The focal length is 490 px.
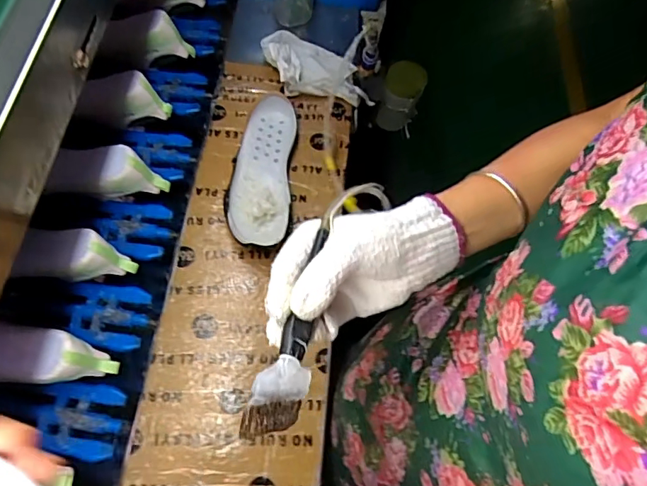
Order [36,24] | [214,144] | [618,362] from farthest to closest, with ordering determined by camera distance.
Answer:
[214,144], [36,24], [618,362]

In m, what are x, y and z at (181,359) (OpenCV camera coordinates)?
(-0.189, 0.152, 0.628)

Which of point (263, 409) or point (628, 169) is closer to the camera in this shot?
point (628, 169)

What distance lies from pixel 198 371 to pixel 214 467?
11.3cm

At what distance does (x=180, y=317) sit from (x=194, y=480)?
0.198 m

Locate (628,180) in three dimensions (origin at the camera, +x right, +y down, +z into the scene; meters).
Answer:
(0.148, -0.032, 0.261)

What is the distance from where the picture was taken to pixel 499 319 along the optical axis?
1.068 feet

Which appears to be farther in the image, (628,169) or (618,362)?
(628,169)

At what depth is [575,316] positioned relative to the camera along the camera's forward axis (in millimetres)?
244

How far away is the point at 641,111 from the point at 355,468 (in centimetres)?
46.9

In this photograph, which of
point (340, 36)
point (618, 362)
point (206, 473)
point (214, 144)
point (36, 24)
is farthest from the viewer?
point (340, 36)

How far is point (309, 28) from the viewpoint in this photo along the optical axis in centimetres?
84.2

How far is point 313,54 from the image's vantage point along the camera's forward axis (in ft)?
2.694

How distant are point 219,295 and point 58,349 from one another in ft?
0.704

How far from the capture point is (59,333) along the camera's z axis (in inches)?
22.75

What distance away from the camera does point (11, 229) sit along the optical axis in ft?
2.108

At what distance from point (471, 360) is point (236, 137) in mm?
515

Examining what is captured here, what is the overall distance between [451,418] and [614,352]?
208mm

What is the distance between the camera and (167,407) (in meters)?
0.603

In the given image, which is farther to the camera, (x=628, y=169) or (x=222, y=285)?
(x=222, y=285)

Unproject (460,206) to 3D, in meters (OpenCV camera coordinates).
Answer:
(0.102, -0.029, 0.389)

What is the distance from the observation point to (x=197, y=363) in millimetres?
630

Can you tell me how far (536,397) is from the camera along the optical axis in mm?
262
